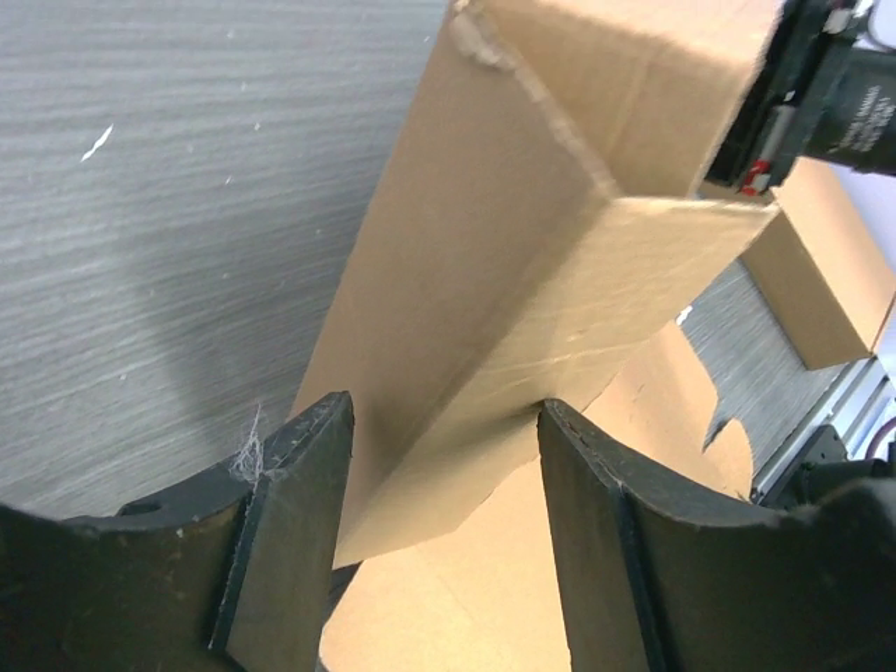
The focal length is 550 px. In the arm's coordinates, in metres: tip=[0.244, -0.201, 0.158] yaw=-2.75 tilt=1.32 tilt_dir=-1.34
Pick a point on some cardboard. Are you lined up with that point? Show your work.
Cardboard: pixel (511, 272)
Going straight down, the gripper lands at: (440, 400)
Gap right in the image ~ -0.017 m (as if seen from straight overhead; perspective puts the point's pixel right of the landing spot)
Gap up in the image ~ 0.009 m
Image right, in the arm's axes = (cos(yaw), sin(yaw)) = (cos(-2.75), sin(-2.75)) = (-0.924, -0.382)
Image up, in the arm's axes = (-sin(yaw), cos(yaw)) = (0.382, -0.924)
Move = gap right * image right + gap up * image up = -0.017 * (-0.924, -0.382) + 0.009 * (0.382, -0.924) = (0.019, -0.002) m
Target = tip + move = (0.244, -0.201) + (0.019, -0.002) = (0.263, -0.203) m
Length of the move = sqrt(0.019**2 + (-0.002)**2) = 0.019 m
Lined up (within 0.02 m)? 0.019 < 0.02, so yes
